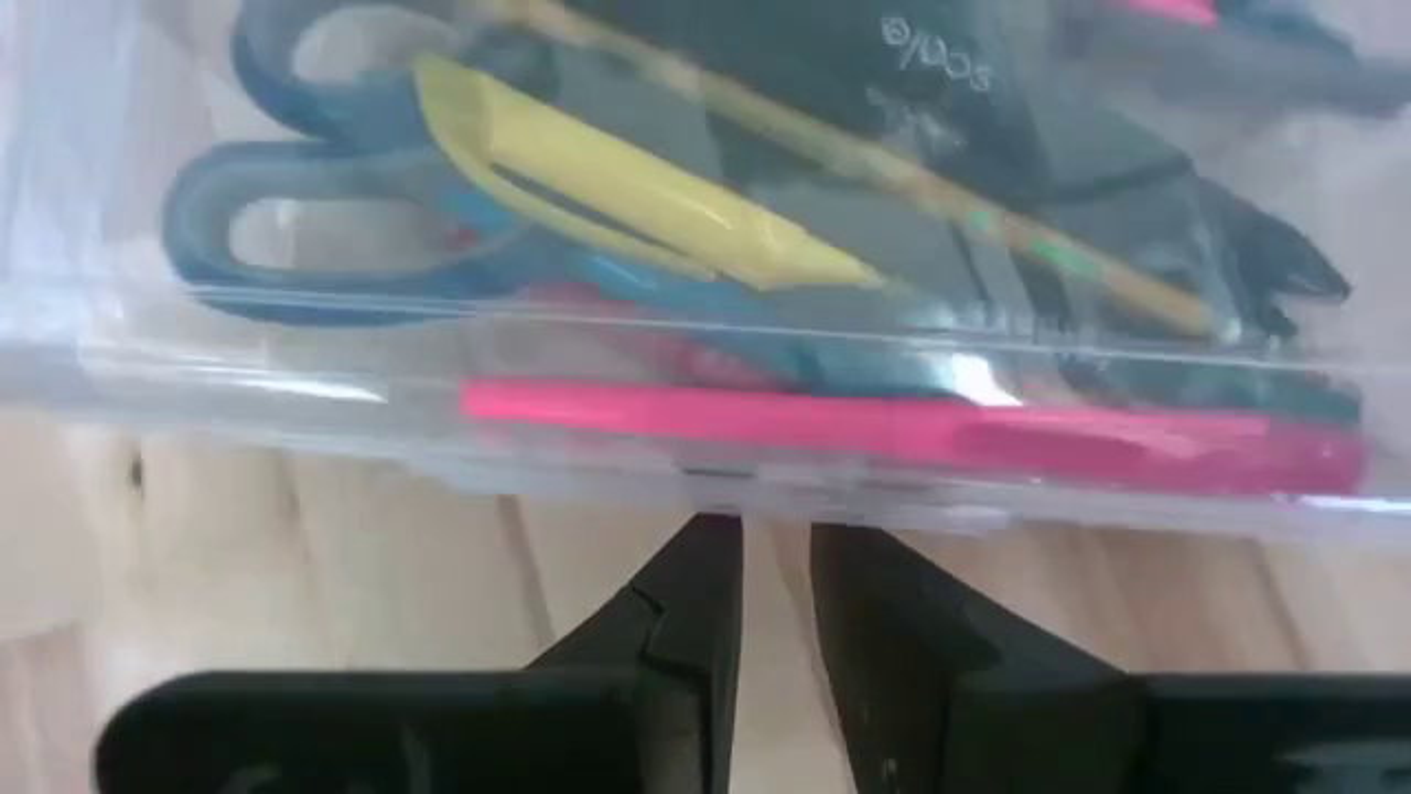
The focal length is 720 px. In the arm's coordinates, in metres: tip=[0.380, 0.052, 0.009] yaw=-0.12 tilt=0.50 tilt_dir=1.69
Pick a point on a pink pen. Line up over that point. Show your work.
Pink pen: pixel (1231, 453)
Going straight down, the gripper lands at: (781, 521)
Gap right in the picture ≈ 0.075 m
Gap up in the picture ≈ 0.012 m
Picture right, in the arm's axes = (cos(yaw), sin(yaw)) = (cos(-0.12), sin(-0.12)) = (0.993, -0.120)
Picture up, in the arm's axes = (-sin(yaw), cos(yaw)) = (0.120, 0.993)
Move = gap right × picture right + gap up × picture up = 0.075 × (0.993, -0.120) + 0.012 × (0.120, 0.993) = (0.076, 0.003) m
Target = tip + move = (0.380, 0.052) + (0.076, 0.003) = (0.456, 0.055) m
Distance to move = √(0.076² + 0.003²) = 0.076 m
Lined up before the move (within 0.02 m)? 0.076 ≥ 0.02, so no
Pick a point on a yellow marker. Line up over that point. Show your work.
Yellow marker: pixel (722, 217)
Going straight down, the gripper lands at: (781, 521)
Gap right in the picture ≈ -0.011 m
Gap up in the picture ≈ 0.054 m
Picture right, in the arm's axes = (cos(yaw), sin(yaw)) = (cos(-0.12), sin(-0.12)) = (0.993, -0.120)
Picture up, in the arm's axes = (-sin(yaw), cos(yaw)) = (0.120, 0.993)
Move = gap right × picture right + gap up × picture up = -0.011 × (0.993, -0.120) + 0.054 × (0.120, 0.993) = (-0.004, 0.055) m
Target = tip + move = (0.380, 0.052) + (-0.004, 0.055) = (0.376, 0.107) m
Distance to move = √((-0.004)² + 0.055²) = 0.055 m
Lined up before the move (within 0.02 m)? 0.055 ≥ 0.02, so no
